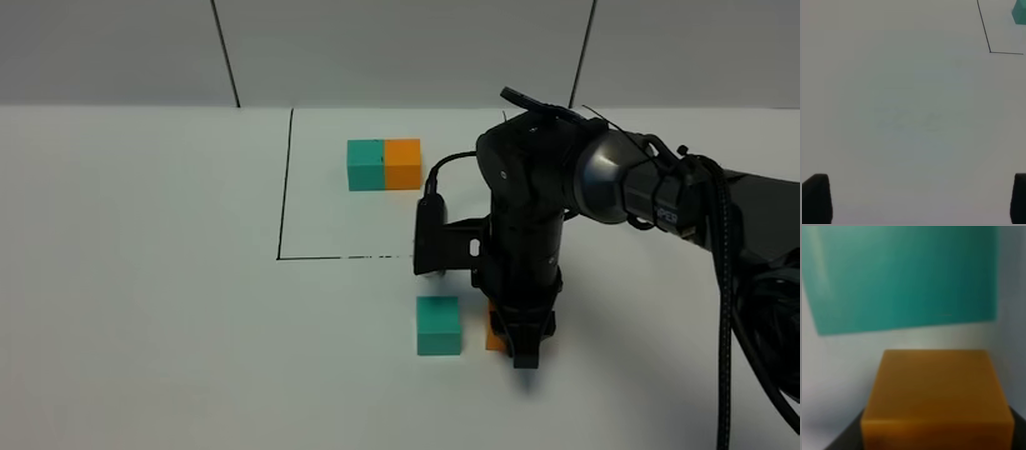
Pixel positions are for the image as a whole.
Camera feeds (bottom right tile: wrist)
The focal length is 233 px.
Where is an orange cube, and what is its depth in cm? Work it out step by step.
Position in the image: (935, 398)
Edges: (869, 400), (1005, 400)
Size in pixels = 1005 - 869 = 136 px
Actual size ≈ 5.1 cm
Distance = focal length × actual size / size in pixels = 233 × 5.1 / 136 = 8.7 cm
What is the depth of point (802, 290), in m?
0.103
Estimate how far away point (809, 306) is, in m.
0.106
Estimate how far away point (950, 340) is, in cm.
11.5
